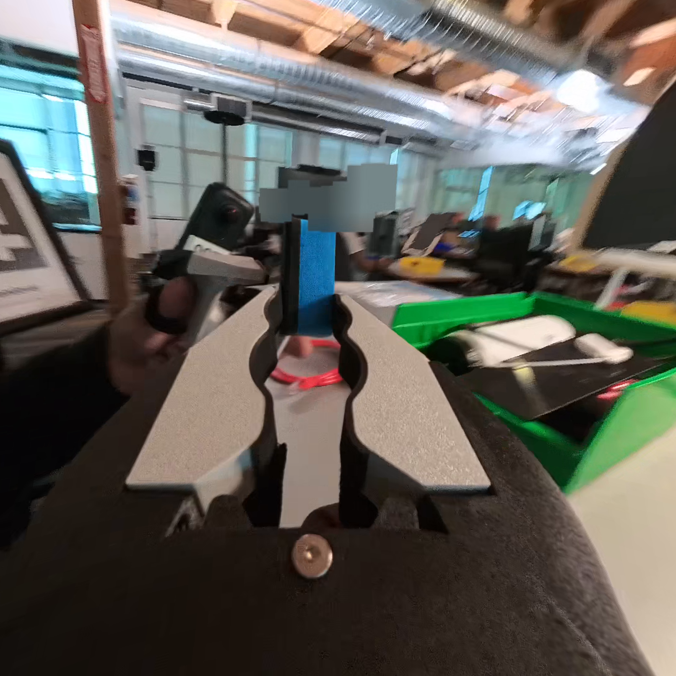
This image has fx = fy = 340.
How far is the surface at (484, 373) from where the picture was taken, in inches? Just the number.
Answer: 13.3
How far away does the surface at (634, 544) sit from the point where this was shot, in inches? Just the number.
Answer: 9.7
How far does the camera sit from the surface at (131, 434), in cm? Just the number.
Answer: 7.0
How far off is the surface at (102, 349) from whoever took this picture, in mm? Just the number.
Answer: 269
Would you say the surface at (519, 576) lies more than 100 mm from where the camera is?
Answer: No
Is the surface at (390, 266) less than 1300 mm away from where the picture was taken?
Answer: No
